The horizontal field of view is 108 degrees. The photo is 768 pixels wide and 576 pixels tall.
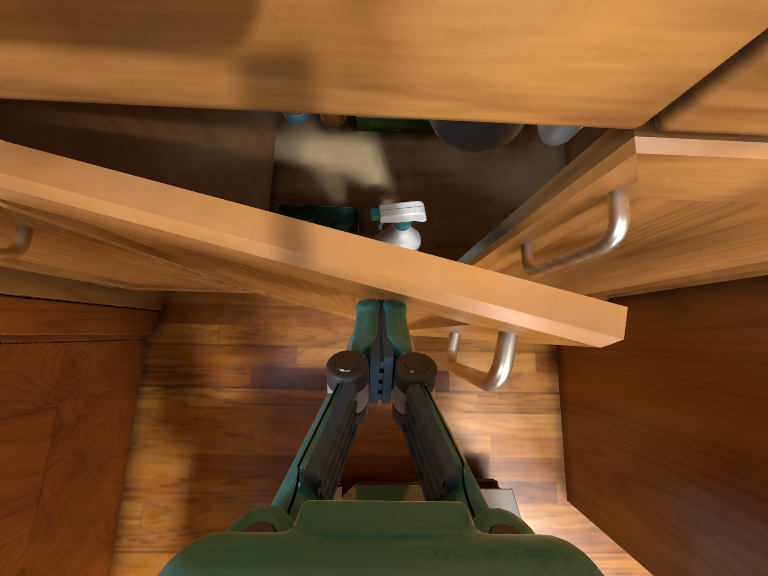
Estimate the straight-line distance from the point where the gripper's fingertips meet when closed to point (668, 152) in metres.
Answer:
0.166

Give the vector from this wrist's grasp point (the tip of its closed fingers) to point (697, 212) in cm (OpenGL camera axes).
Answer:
(23.8, 7.9, -7.8)

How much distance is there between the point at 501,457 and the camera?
0.771m

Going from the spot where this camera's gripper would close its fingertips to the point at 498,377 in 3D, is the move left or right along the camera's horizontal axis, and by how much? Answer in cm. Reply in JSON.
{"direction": "right", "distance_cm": 6.4}

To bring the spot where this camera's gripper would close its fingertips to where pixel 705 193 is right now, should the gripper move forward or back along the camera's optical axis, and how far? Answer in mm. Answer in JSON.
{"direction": "forward", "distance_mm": 39}

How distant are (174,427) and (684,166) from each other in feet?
3.403

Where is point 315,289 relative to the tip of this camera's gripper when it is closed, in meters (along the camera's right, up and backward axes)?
(-0.063, 0.021, -0.133)

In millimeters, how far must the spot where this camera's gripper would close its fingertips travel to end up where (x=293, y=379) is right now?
734

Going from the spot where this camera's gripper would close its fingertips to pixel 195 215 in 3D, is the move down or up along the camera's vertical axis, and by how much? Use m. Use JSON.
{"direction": "up", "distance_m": 0.053}

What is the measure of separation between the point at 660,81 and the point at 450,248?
0.634m

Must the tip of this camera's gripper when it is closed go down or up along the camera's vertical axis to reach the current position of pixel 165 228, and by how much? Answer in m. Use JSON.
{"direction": "up", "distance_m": 0.048}

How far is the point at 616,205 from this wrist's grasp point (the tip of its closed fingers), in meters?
0.163

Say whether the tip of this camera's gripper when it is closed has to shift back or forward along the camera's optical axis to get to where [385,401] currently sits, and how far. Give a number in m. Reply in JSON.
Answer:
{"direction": "back", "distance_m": 0.022}

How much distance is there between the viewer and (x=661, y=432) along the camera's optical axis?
20.35 inches

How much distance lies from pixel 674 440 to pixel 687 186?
1.872 ft

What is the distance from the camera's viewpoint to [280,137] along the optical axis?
0.761 meters

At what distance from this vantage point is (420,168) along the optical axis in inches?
29.95

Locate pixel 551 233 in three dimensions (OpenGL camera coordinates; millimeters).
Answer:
(147, 48, -246)

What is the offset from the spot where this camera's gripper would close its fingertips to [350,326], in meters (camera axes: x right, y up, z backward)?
(-0.095, -0.089, -0.678)

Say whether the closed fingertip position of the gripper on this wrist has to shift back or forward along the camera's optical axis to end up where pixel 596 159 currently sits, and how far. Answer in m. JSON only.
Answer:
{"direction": "forward", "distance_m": 0.021}
